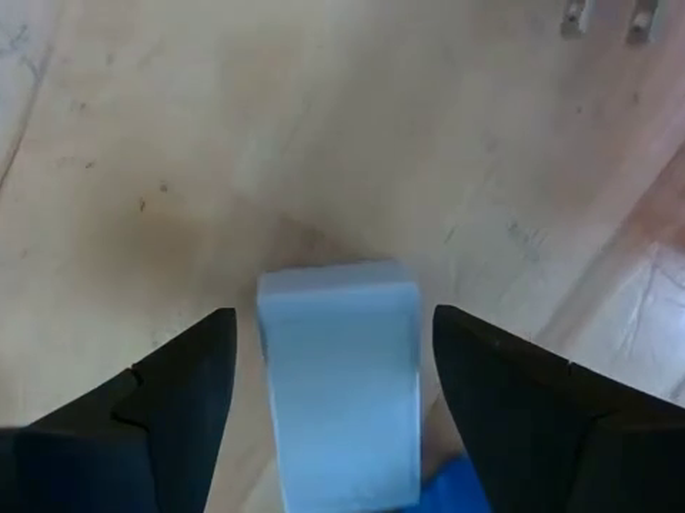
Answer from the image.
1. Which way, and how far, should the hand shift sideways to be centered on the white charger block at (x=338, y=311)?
left: 2 mm
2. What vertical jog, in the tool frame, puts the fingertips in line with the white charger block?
up: 7 mm
